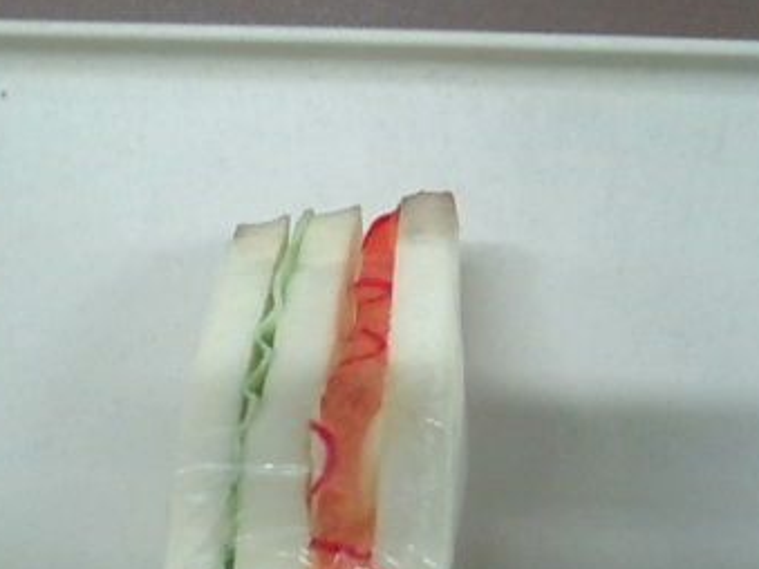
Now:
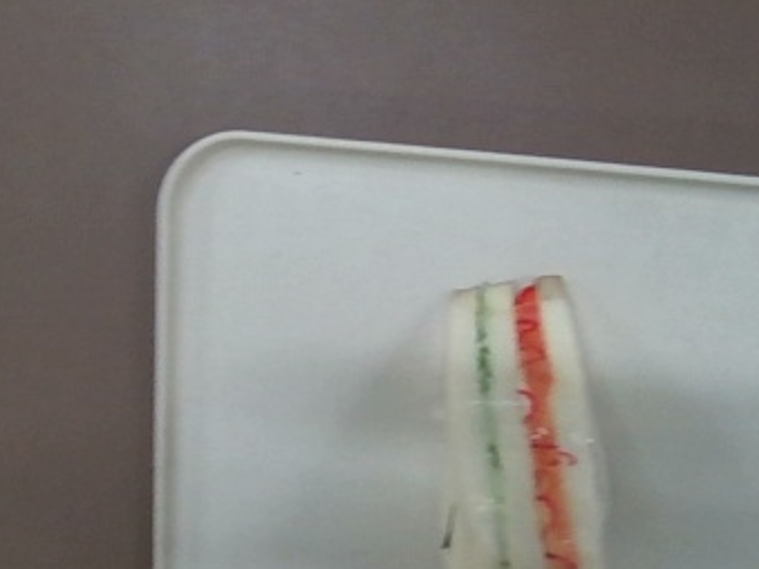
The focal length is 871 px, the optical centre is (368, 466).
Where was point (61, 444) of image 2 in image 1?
out of view
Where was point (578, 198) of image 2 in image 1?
[471, 102]
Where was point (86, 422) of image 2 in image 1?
out of view
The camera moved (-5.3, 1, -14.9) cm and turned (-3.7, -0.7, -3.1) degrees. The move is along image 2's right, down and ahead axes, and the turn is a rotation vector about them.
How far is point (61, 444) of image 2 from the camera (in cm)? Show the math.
Match in image 1: out of view, so can't triangulate
Estimated depth ≈ 40.0 cm
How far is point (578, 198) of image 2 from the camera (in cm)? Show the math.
Match in image 1: (471, 102)
Lens distortion: small
Without the rotation = (471, 102) rotated by (3.7, 0.7, 3.1) degrees = (507, 40)
Parallax in y = 40 − 198 = -158 px
Pixels from centre = 40 − 466 = -426 px
Depth = (focal length × move down − pixels from centre × move ahead) ÷ parallax = (871 × 1 − (-426) × (-14.9)) ÷ (-158) = (871 − 6347.4) ÷ (-158) = -5476.4 ÷ (-158) = 34.7 cm
